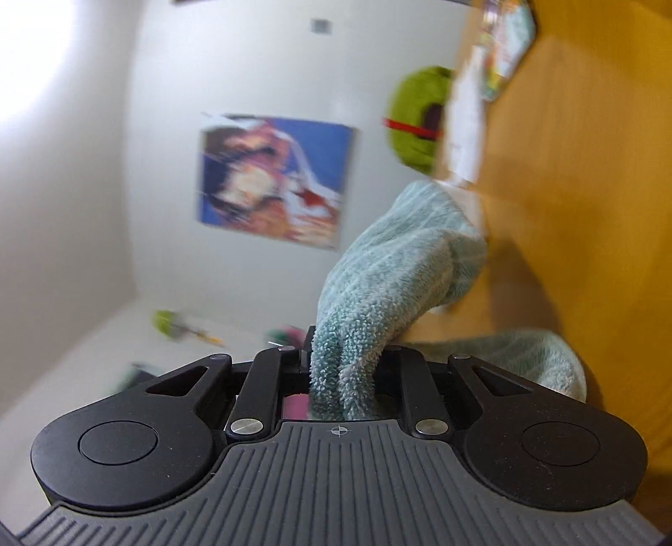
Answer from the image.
Query: How far away from the viewer does the towel at pixel column 399, row 269 sit? (in millimetres)
Result: around 110 millimetres
Query: Measure how far the spot at pixel column 128, row 293 and the towel at pixel column 399, row 269 are from each other. (in millimetres)
Result: around 2683 millimetres
Query: Of the spot at pixel column 430, row 392 and the spot at pixel column 262, row 66, is the latter farther from the camera? (yes/no)
Result: yes
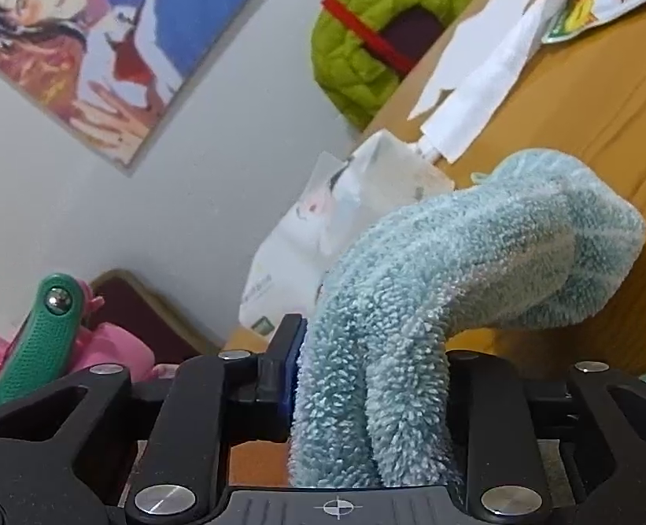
Query: How far away from the viewer does the teal cloth at pixel column 459, row 283 sit? (in millimetres)
Result: around 102 millimetres
Query: Measure how far the spot at pixel column 149, row 64 and the spot at pixel column 268, row 138 are from each other. (in millimetres)
Result: around 408 millimetres
Query: Of the spot at pixel column 268, row 138 and the spot at pixel column 427, row 286, is the latter farther from the camera? (yes/no)
Result: no
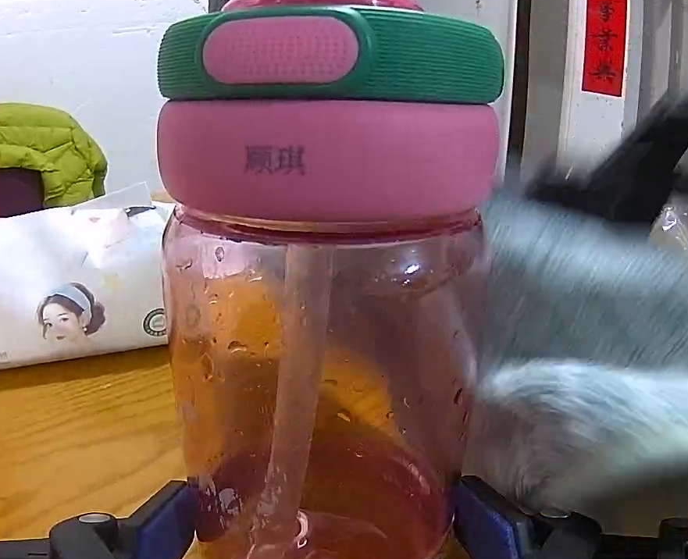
Query: How far away from the viewer does the spot at pixel column 525, row 154 sit? (in millimetres)
Result: around 2974 millimetres
Query: Measure how far the tissue pack at pixel column 43, row 292 and the bottle at pixel column 325, row 364 are from each other. (in millimetres)
Result: around 253 millimetres
Query: Of the spot at pixel column 684, row 116 and the bottle at pixel column 325, row 364, is the latter farther from the camera? (yes/no)
Result: no
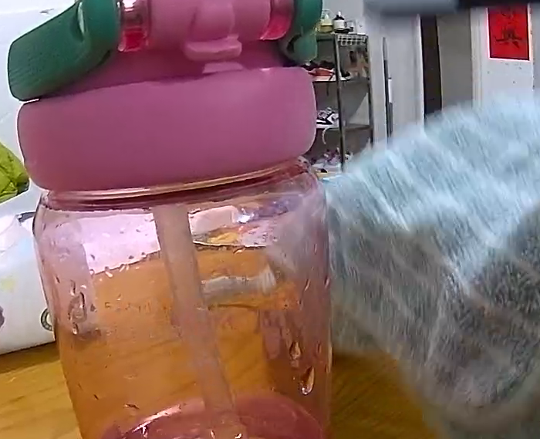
Query: How far away from the viewer does the spot at pixel column 145, row 67 sit? (in millimetres)
Result: around 95 millimetres
Query: Measure how far the bottle at pixel column 194, row 286 and the spot at pixel column 369, row 43 are from each other. (in millimetres)
Result: around 2971 millimetres
Query: Of the spot at pixel column 264, row 138 and the spot at pixel column 369, row 52, is the latter farther from the camera? (yes/no)
Result: yes
